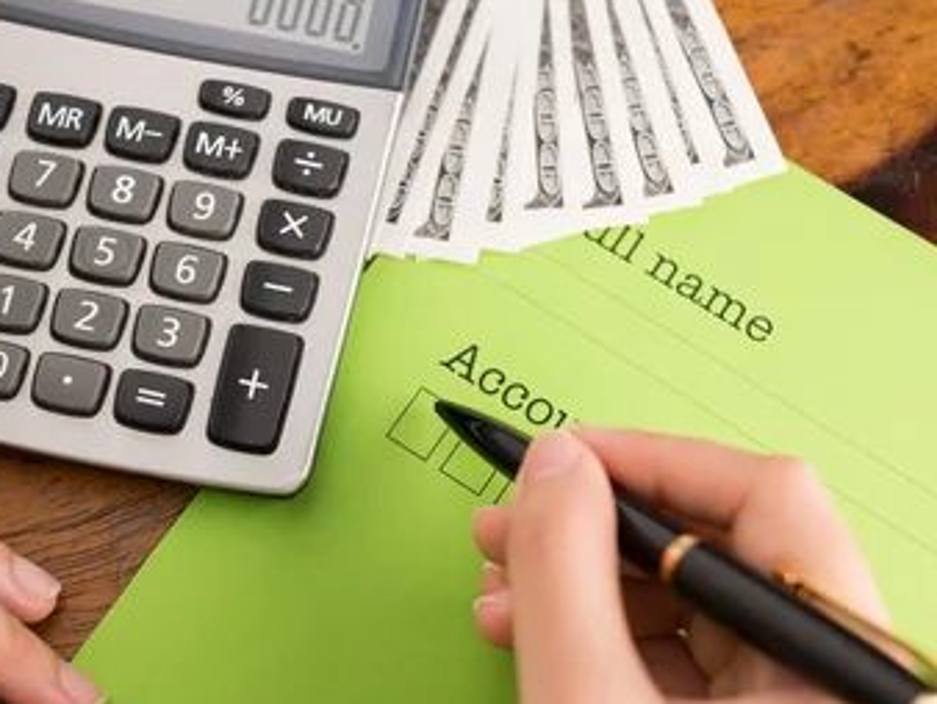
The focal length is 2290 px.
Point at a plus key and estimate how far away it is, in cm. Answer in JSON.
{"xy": [253, 389], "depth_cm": 48.5}
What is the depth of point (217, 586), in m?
0.487
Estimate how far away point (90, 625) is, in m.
0.486
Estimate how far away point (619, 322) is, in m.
0.506
